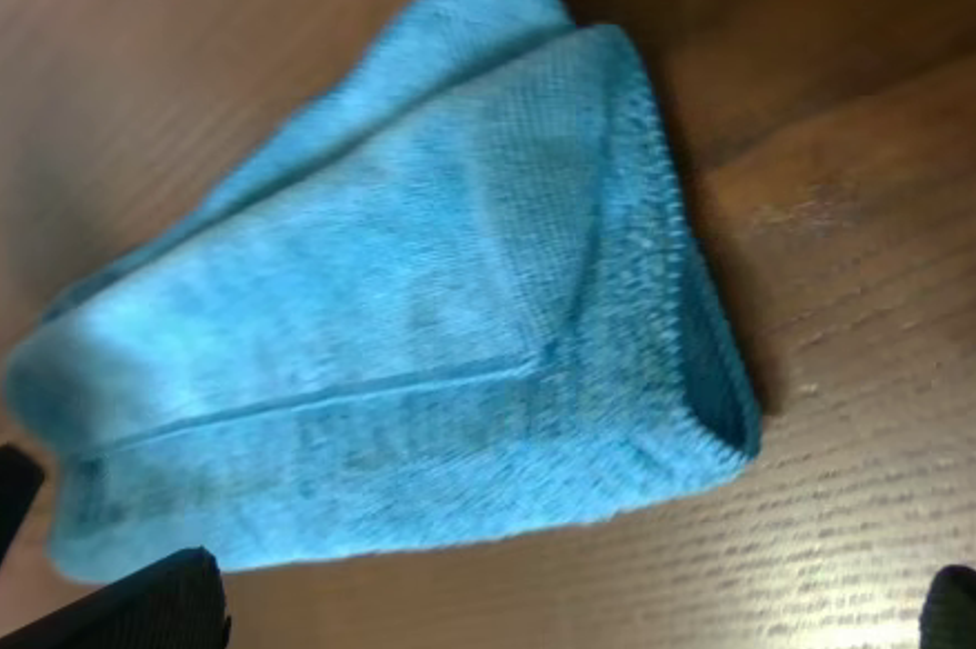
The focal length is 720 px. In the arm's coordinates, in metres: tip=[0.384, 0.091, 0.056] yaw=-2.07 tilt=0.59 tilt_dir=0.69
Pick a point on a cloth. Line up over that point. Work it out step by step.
Cloth: at (405, 361)
Where the gripper would land: (708, 488)
Error right in the picture ~ -0.080 m
Error up in the picture ~ 0.013 m
Picture right, in the arm's axes = (cos(yaw), sin(yaw)) = (cos(-2.07), sin(-2.07)) = (-0.479, -0.878)
Picture up, in the arm's axes = (-sin(yaw), cos(yaw)) = (0.878, -0.479)
Move = error right * picture right + error up * picture up = -0.080 * (-0.479, -0.878) + 0.013 * (0.878, -0.479) = (0.050, 0.064) m
New position = tip + move = (0.384, 0.091) + (0.050, 0.064) = (0.434, 0.155) m
Distance to move = sqrt(0.050**2 + 0.064**2) = 0.081 m
Lined up before the move (within 0.02 m)? 0.081 >= 0.02, so no
